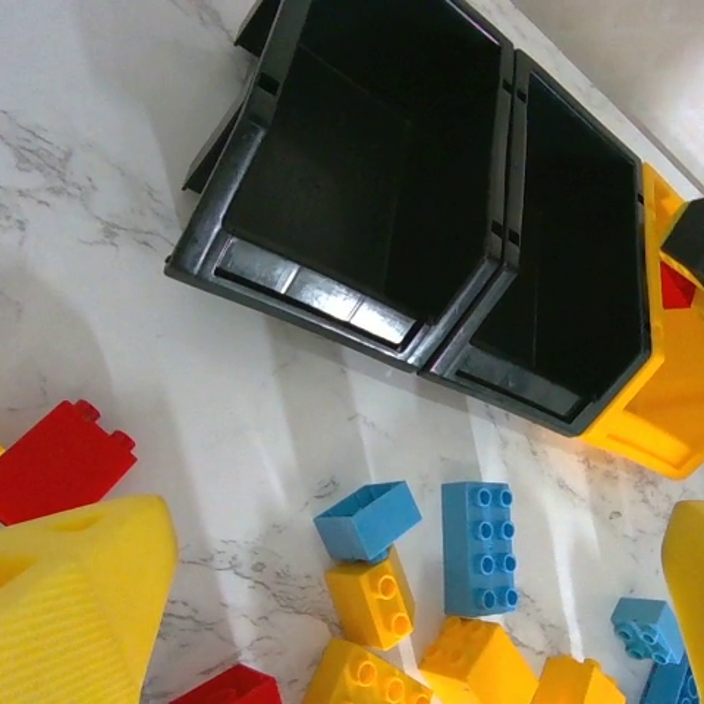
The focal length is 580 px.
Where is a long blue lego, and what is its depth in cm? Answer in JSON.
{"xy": [478, 528], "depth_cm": 28.0}
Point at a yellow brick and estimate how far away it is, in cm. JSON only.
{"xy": [471, 666], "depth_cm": 24.8}
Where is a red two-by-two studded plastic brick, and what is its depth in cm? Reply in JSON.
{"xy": [65, 465], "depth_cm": 18.6}
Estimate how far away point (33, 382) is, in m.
0.199
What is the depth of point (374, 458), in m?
0.280
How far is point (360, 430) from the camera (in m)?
0.279
